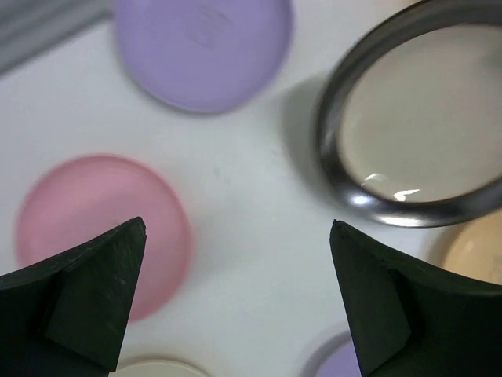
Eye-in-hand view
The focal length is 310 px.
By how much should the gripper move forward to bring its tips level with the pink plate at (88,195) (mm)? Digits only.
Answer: 146
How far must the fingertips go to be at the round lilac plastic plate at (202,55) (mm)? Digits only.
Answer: 275
